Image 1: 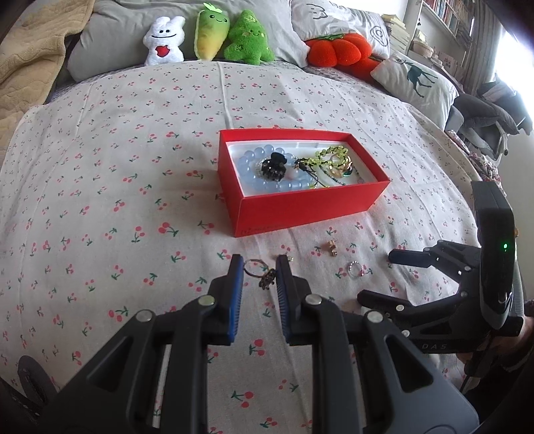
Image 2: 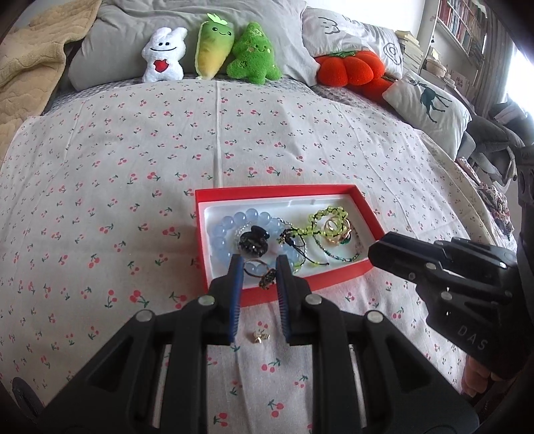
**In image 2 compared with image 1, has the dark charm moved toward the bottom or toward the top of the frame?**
Toward the bottom

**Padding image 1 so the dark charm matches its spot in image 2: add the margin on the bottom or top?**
Top

